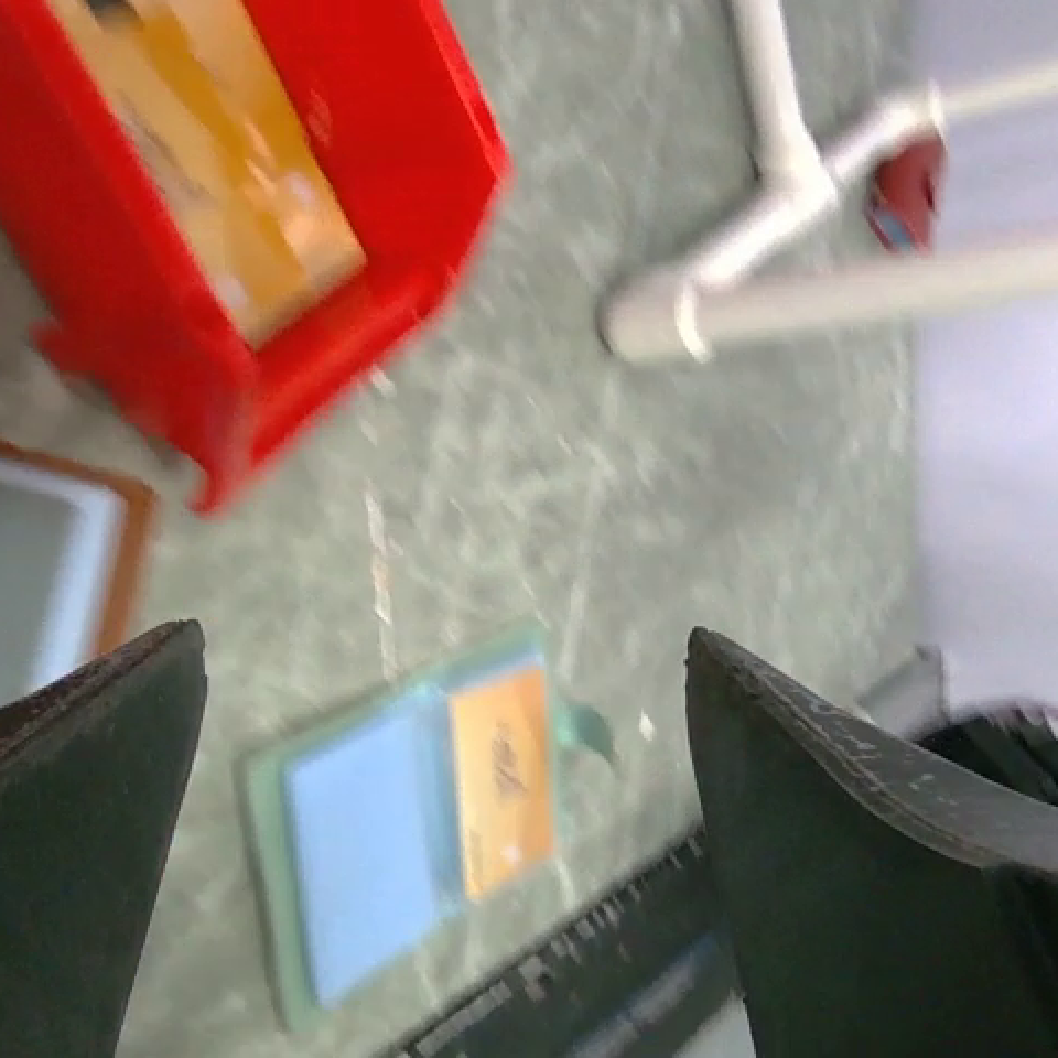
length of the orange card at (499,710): 3.3 in
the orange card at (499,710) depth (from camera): 15.2 in
